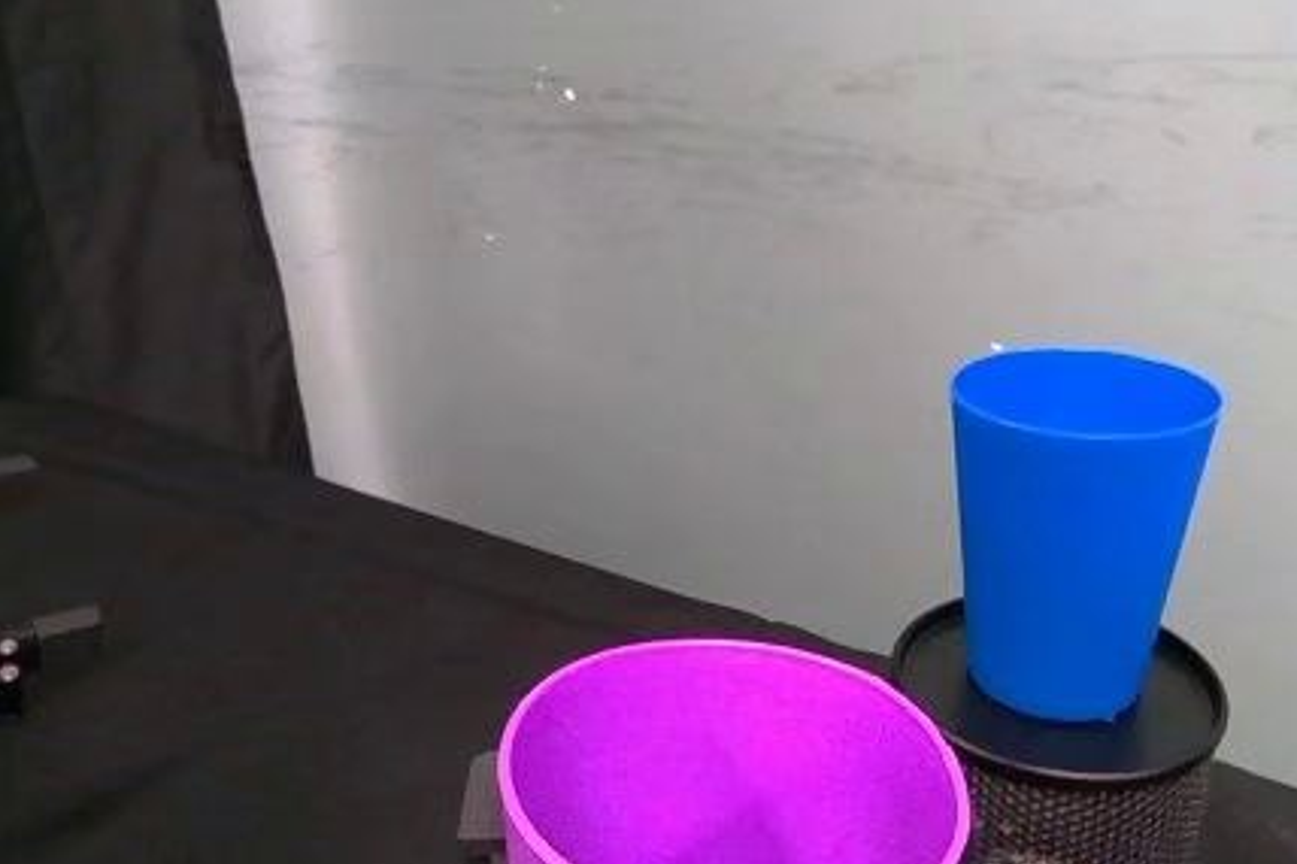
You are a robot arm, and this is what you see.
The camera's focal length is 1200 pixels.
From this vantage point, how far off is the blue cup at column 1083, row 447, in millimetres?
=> Looks like 262 mm.
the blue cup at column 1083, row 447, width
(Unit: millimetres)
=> I'd say 50 mm.
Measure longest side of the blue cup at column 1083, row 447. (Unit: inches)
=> Somewhere around 3.8 in.
